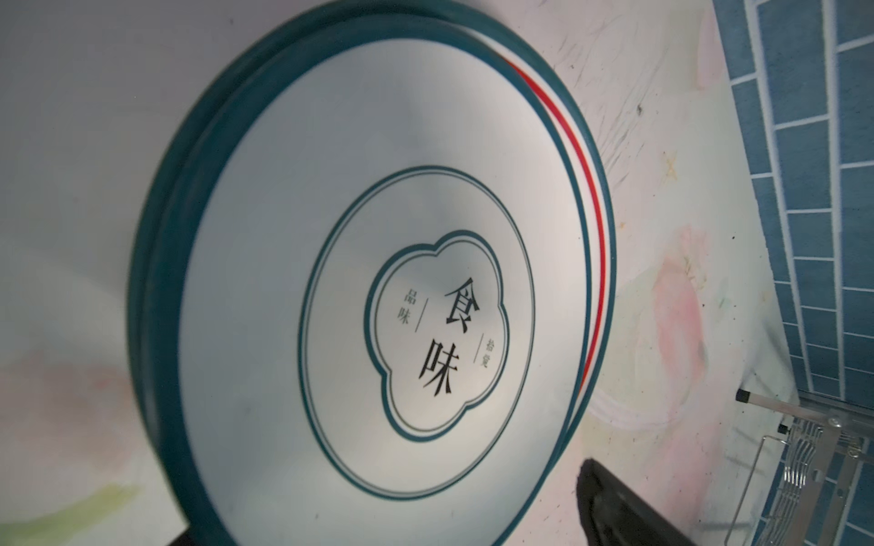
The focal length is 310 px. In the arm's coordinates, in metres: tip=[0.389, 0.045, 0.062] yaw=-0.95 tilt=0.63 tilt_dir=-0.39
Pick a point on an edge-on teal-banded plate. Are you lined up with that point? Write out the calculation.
Edge-on teal-banded plate: pixel (368, 290)
Spot straight below the gripper: (380, 410)
Offset right in the image ≈ -0.004 m
Offset up in the image ≈ 0.048 m
Image right, in the arm's axes = (cos(yaw), sin(yaw)) = (cos(-0.95), sin(-0.95)) = (0.582, -0.813)
Image up, in the arm's axes = (-sin(yaw), cos(yaw)) = (0.813, 0.582)
Move = offset right × image right + offset up × image up = -0.004 × (0.582, -0.813) + 0.048 × (0.813, 0.582) = (0.037, 0.031) m
New position = tip + move = (0.389, 0.045) + (0.037, 0.031) = (0.426, 0.076) m
Length of the move = √(0.037² + 0.031²) = 0.048 m
Lined up (within 0.02 m)? 0.048 ≥ 0.02, so no
